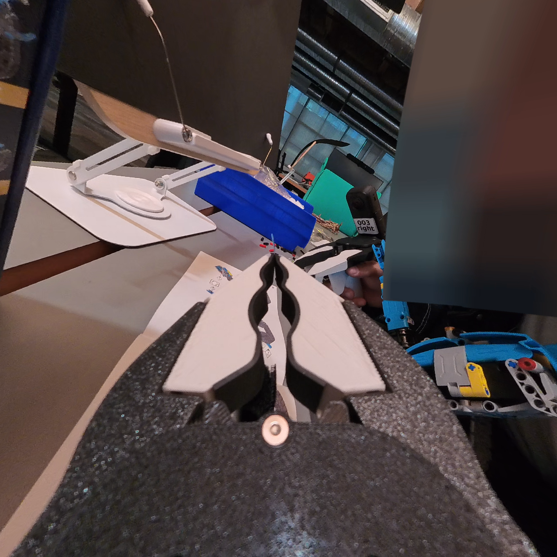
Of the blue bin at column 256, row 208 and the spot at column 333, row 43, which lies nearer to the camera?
blue bin at column 256, row 208
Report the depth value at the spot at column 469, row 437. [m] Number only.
0.298
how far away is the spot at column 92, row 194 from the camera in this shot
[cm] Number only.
29.3
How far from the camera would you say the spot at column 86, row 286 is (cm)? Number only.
19.3
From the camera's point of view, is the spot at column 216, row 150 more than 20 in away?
No
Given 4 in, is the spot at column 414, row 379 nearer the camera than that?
Yes
